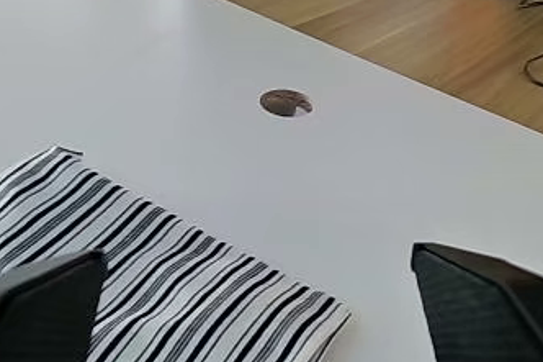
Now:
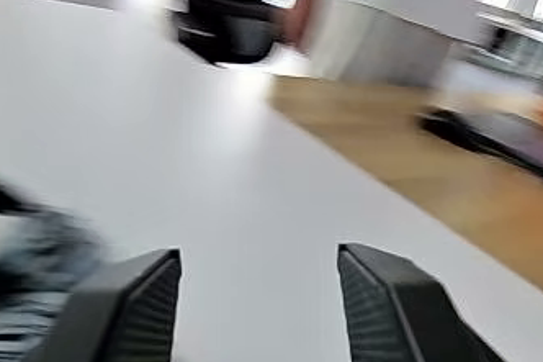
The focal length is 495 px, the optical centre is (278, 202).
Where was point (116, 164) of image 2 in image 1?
[60, 72]
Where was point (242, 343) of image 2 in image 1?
[183, 177]
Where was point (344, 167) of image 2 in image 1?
[263, 22]
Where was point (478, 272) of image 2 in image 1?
[380, 83]
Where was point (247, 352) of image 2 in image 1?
[187, 182]
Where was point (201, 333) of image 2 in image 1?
[152, 177]
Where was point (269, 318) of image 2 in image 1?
[202, 157]
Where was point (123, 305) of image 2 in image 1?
on the gripper
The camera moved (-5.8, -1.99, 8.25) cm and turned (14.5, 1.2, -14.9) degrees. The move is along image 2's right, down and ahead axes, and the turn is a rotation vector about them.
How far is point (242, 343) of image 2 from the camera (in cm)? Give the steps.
Match in image 1: (183, 177)
Lens distortion: small
Without the rotation = (183, 177) rotated by (-14.5, -1.2, 14.9) degrees = (164, 277)
Disparity in x = 164 - 242 = -78 px
Pixels from centre = 164 - 278 = -114 px
Depth = (focal length × move right - pixels from centre × move ahead) / disparity = (495 × (-5.8) - (-114) × 8.25) / (-78) = (-2871 - (-940.5)) / (-78) = -1930.5 / (-78) = 24.8 cm
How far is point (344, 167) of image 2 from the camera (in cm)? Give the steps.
Match in image 1: (263, 22)
Lens distortion: small
Without the rotation = (263, 22) rotated by (-14.5, -1.2, 14.9) degrees = (282, 154)
Disparity in x = 282 - 344 = -62 px
Pixels from centre = 282 - 278 = 4 px
Depth = (focal length × move right - pixels from centre × move ahead) / disparity = (495 × (-5.8) - 4 × 8.25) / (-62) = (-2871 - 33) / (-62) = -2904 / (-62) = 46.8 cm
